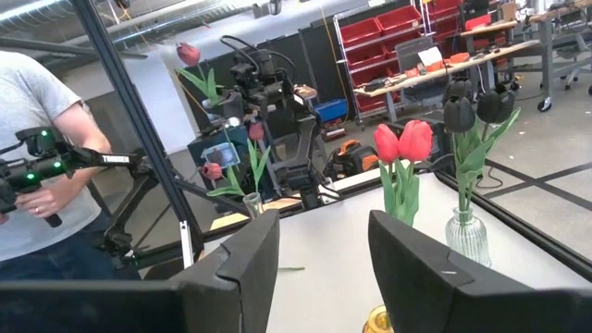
tool tip to the broad green leaf at column 385, row 178, distance please
In cm, please.
27.1 centimeters away.
